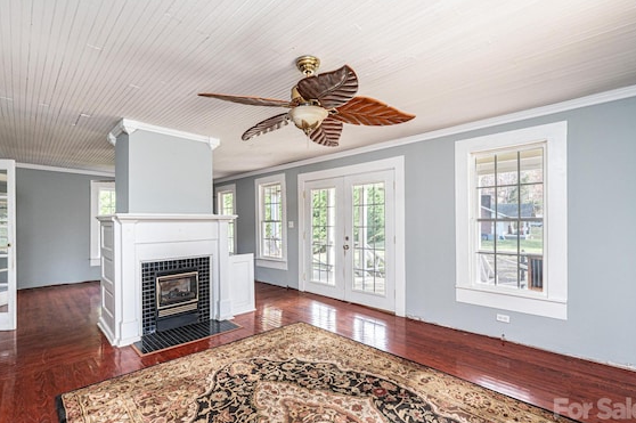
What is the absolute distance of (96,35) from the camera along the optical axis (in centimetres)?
193

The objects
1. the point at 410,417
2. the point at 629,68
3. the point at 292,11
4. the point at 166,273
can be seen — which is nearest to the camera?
the point at 292,11

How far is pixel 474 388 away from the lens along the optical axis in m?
2.45

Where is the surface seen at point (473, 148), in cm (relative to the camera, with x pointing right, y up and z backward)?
(180, 72, -377)

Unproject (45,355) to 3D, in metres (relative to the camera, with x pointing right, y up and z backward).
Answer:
(-2.69, -1.42, -2.96)

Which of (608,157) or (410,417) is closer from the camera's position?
(410,417)

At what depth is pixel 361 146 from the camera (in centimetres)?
484

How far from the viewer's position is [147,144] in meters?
3.66

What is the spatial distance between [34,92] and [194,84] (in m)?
1.48

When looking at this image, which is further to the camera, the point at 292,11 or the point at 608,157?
the point at 608,157

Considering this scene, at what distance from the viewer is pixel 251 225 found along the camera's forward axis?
22.7 feet

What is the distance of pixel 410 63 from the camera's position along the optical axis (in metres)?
2.36

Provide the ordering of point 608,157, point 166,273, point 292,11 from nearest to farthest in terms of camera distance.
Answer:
point 292,11 < point 608,157 < point 166,273

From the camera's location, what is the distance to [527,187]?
3.44 m

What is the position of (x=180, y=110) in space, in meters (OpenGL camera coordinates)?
(-1.40, 1.02, -3.19)

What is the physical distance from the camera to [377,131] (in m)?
4.04

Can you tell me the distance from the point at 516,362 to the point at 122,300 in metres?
4.01

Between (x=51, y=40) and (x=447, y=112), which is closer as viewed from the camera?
(x=51, y=40)

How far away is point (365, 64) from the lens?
92.9 inches

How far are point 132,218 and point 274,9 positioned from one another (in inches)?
105

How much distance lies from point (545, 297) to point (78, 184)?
321 inches

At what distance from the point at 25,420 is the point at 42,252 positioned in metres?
5.42

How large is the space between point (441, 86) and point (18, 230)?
7532mm
